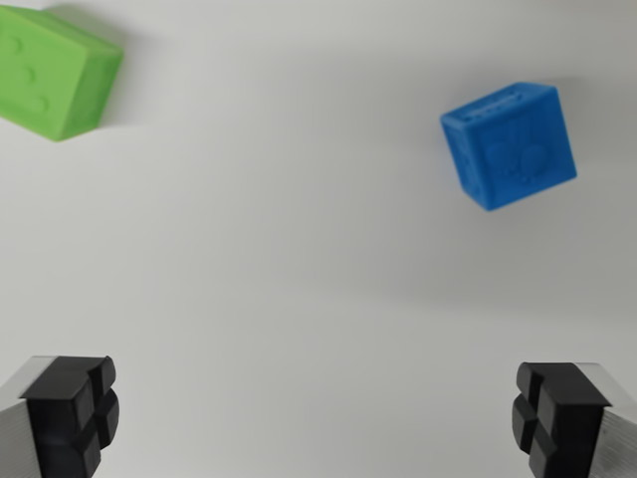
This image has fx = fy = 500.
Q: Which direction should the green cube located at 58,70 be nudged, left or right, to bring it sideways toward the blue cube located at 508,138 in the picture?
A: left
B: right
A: B
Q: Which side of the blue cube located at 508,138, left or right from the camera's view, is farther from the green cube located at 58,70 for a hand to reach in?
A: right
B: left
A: A
